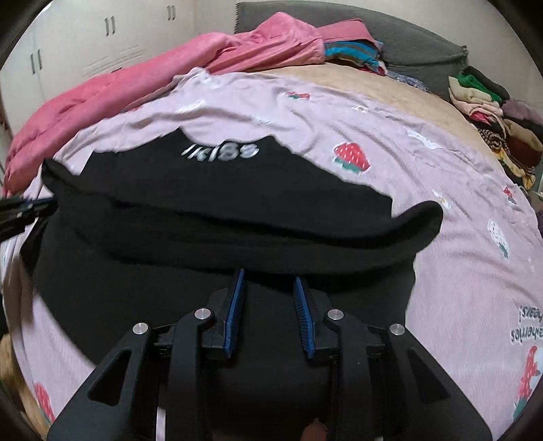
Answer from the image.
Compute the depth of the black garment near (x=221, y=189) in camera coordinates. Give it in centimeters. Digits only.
18.3
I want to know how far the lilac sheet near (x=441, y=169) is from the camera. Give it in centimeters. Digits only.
25.2
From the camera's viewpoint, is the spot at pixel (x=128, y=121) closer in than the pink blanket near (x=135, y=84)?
Yes
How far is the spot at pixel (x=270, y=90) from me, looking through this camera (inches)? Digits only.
15.3
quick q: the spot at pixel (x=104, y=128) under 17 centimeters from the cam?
No
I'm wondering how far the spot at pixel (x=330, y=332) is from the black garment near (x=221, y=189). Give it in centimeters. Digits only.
15.1
